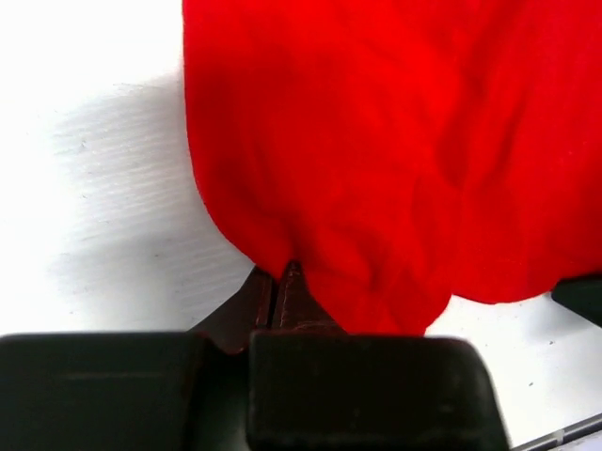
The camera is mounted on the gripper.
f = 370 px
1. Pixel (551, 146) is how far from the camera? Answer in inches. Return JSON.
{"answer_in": 6.4}
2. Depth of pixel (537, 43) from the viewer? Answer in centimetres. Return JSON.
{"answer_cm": 14.0}
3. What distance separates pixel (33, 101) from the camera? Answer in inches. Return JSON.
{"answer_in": 4.2}
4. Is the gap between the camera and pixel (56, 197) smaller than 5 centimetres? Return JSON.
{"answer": false}
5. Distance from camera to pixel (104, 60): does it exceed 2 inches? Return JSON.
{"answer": true}
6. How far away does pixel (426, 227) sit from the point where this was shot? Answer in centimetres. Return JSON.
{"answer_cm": 16.2}
